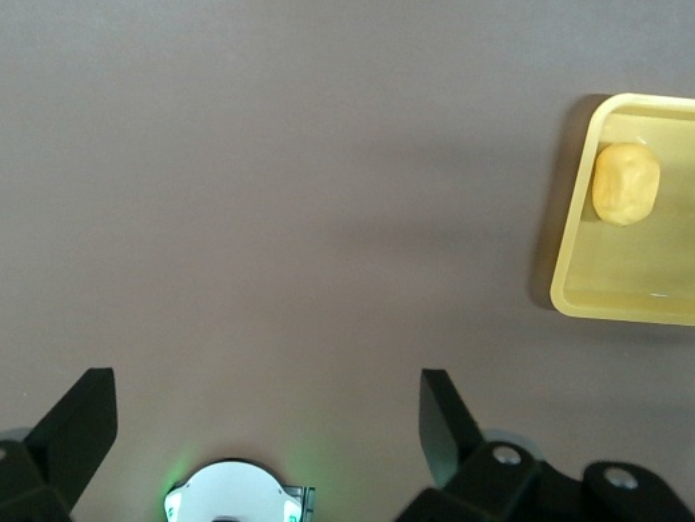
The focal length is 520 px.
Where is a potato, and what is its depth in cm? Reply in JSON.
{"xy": [627, 183], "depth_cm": 54.8}
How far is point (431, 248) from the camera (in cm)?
61.0
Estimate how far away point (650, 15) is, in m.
0.539
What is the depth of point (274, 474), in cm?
69.8
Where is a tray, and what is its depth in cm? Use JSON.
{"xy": [566, 282], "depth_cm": 61.9}
